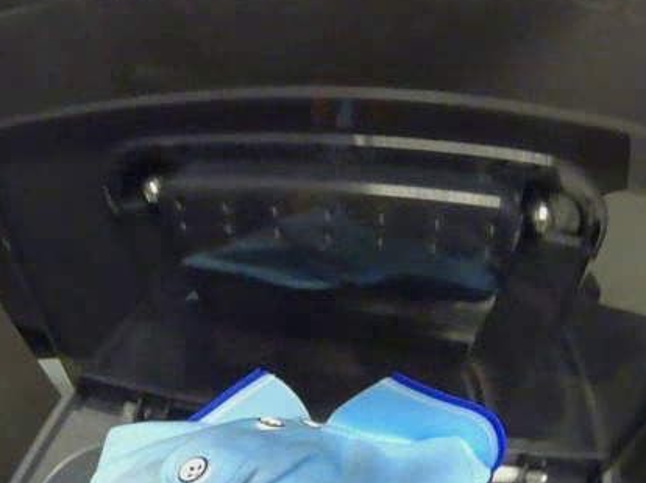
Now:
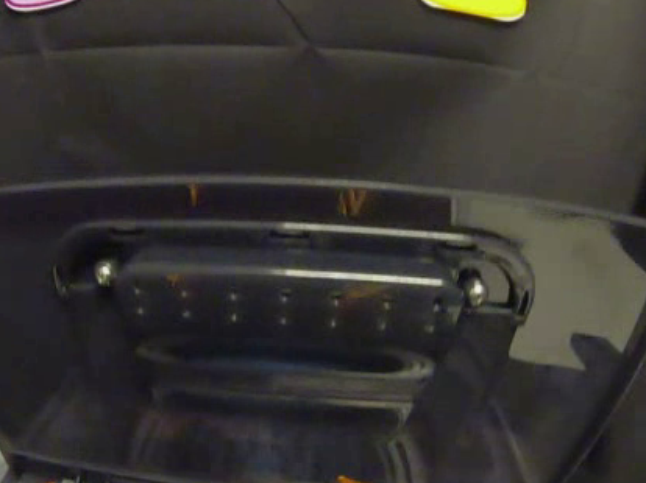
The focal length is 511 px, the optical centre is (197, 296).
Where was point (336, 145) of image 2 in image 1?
[420, 73]
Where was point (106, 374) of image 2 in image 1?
[153, 299]
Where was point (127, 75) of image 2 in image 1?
[199, 7]
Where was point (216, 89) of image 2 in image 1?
[291, 17]
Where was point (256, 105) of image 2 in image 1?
[335, 32]
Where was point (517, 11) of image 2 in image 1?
out of view
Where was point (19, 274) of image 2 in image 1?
[63, 202]
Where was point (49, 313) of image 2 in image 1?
[94, 239]
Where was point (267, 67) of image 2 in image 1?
out of view
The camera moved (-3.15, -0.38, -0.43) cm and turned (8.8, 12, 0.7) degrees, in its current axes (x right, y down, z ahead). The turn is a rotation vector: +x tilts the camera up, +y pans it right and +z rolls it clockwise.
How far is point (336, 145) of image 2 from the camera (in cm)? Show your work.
Match in image 1: (420, 73)
Lens distortion: too large to triangulate
Depth by eye ≈ 64.6 cm
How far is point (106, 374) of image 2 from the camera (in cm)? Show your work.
Match in image 1: (153, 299)
Lens distortion: too large to triangulate
Depth by eye ≈ 26.0 cm
